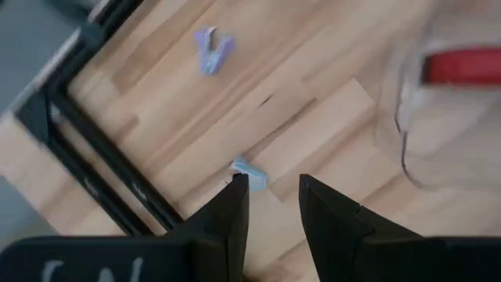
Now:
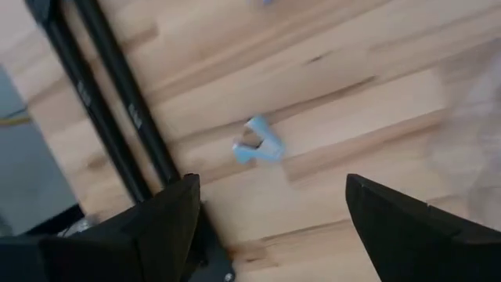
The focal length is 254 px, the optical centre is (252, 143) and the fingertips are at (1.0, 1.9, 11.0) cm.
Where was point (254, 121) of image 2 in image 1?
[236, 163]
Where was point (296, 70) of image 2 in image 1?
[253, 113]
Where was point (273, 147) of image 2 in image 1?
[258, 178]
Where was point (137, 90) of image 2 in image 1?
[135, 170]
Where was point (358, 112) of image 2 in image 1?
[312, 128]
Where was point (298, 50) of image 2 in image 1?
[251, 98]
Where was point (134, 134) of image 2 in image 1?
[142, 206]
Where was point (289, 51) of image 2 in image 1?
[244, 100]
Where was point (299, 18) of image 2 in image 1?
[243, 74]
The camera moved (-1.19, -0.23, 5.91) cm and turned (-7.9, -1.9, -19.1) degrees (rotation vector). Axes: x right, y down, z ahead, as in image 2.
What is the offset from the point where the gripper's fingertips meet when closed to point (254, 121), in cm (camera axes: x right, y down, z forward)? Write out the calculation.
In image 1: (236, 163)
Lens distortion: small, but the shift is too small to rely on once the turn is undone
Depth by eye ≈ 27.9 cm
Right of the camera = (x − centre x) × depth / focal length = (254 − 252) × 27.9 / 254 = 0.2 cm
Down from the camera = (y − centre y) × depth / focal length = (121 − 143) × 27.9 / 254 = -2.4 cm
From the fingertips = (right, down, depth) − fingertips = (0.2, -2.4, 27.9) − (1.0, 1.9, 11.0) = (-0.8, -4.3, 16.9) cm
Would closing now pinch that exact spot? no
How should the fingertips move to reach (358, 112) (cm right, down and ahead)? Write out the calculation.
In image 1: (312, 128)
Lens distortion: small
Without the rotation = (312, 128) rotated by (7.9, 1.9, 19.1) degrees = (329, 115)
Disparity in x = 329 − 358 = -29 px
Pixels from centre = 329 − 252 = 77 px
Depth = (focal length × move right − pixels from centre × move ahead) / disparity = (254 × (-1.19) − 77 × 5.91) / (-29) = (-302.26 − 455.07) / (-29) = -757.33 / (-29) = 26.1 cm
Right of the camera = (x − centre x) × depth / focal length = (358 − 252) × 26.1 / 254 = 10.9 cm
Down from the camera = (y − centre y) × depth / focal length = (112 − 143) × 26.1 / 254 = -3.2 cm
From the fingertips = (right, down, depth) − fingertips = (10.9, -3.2, 26.1) − (1.0, 1.9, 11.0) = (9.9, -5.1, 15.1) cm
Would closing now pinch that exact spot? no
